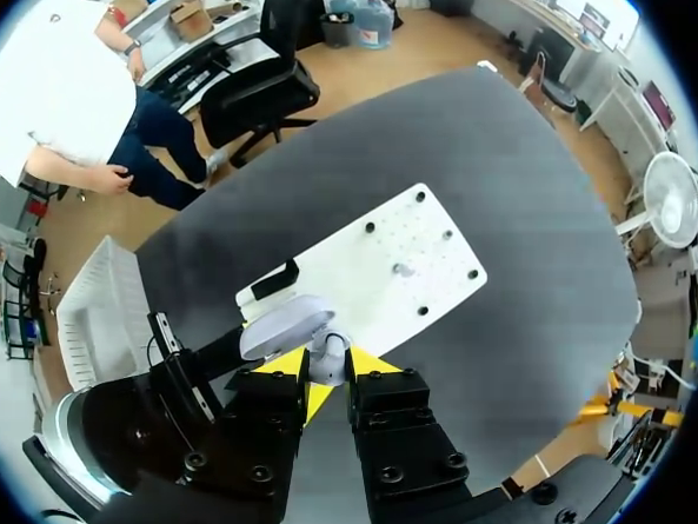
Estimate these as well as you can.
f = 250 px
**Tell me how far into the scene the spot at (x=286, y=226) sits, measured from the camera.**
13.0 inches.

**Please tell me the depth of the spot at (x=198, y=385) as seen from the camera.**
4.8 inches.

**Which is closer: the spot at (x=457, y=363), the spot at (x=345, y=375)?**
The spot at (x=345, y=375).

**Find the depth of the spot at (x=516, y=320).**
11.0 inches.

